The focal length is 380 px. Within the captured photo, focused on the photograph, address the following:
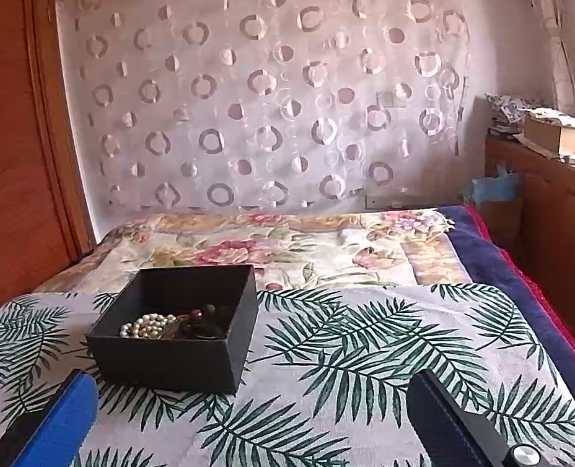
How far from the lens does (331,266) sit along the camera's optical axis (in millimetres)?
1129

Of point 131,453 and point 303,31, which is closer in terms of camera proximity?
point 131,453

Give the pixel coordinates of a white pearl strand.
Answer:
(148, 325)

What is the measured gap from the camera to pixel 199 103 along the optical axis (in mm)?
2048

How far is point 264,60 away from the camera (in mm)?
1949

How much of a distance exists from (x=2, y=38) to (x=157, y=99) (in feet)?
3.842

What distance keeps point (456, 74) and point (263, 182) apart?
4.262 ft

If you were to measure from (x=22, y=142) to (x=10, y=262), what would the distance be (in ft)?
1.385

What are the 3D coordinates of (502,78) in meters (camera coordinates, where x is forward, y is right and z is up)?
(1.865, 1.283, 0.936)

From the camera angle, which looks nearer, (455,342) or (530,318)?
(455,342)

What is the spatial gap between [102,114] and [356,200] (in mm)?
1623

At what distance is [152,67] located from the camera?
1.974m

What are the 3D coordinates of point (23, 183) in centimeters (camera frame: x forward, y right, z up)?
(107.5, -89.3, 19.3)

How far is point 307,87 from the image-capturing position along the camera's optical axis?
1.992 m

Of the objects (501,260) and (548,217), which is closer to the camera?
(501,260)

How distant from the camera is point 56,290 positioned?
961 millimetres

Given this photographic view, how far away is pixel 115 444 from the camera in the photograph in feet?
0.776

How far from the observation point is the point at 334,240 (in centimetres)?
130.9
